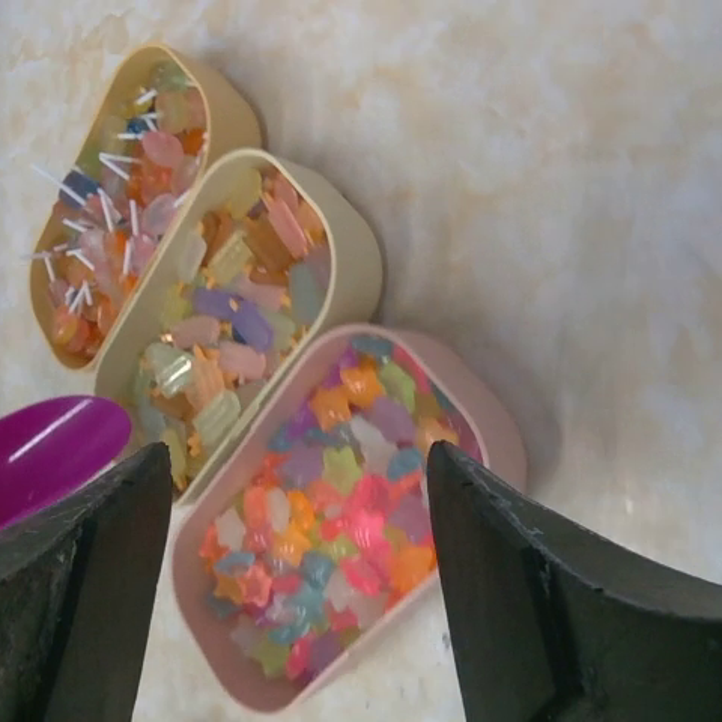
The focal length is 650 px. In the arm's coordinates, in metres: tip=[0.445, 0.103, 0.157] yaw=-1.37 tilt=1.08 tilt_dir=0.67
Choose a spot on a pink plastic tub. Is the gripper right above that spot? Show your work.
Pink plastic tub: at (486, 429)
Going straight down, the gripper lands at: (502, 433)
Gap right in the image ≈ -0.001 m
Gap up in the image ≈ 0.002 m
Image right, in the arm's axes = (cos(yaw), sin(yaw)) = (cos(-1.37), sin(-1.37)) = (0.199, -0.980)
Image up, in the arm's axes = (-sin(yaw), cos(yaw)) = (0.980, 0.199)
Move = gap right × image right + gap up × image up = -0.001 × (0.199, -0.980) + 0.002 × (0.980, 0.199) = (0.002, 0.001) m
Target = tip + move = (0.445, 0.103) + (0.002, 0.001) = (0.447, 0.104) m
Length of the move = √(0.002² + 0.001²) = 0.002 m
Lined up (within 0.02 m)? 0.002 < 0.02, so yes
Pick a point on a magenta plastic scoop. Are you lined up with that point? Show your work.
Magenta plastic scoop: at (12, 467)
Going straight down, the gripper lands at: (502, 433)
Gap right in the image ≈ -0.207 m
Gap up in the image ≈ -0.022 m
Image right, in the arm's axes = (cos(yaw), sin(yaw)) = (cos(-1.37), sin(-1.37)) = (0.199, -0.980)
Image up, in the arm's axes = (-sin(yaw), cos(yaw)) = (0.980, 0.199)
Move = gap right × image right + gap up × image up = -0.207 × (0.199, -0.980) + (-0.022) × (0.980, 0.199) = (-0.063, 0.198) m
Target = tip + move = (0.445, 0.103) + (-0.063, 0.198) = (0.382, 0.301) m
Length of the move = √((-0.063)² + 0.198²) = 0.208 m
Lined up (within 0.02 m)? 0.208 ≥ 0.02, so no
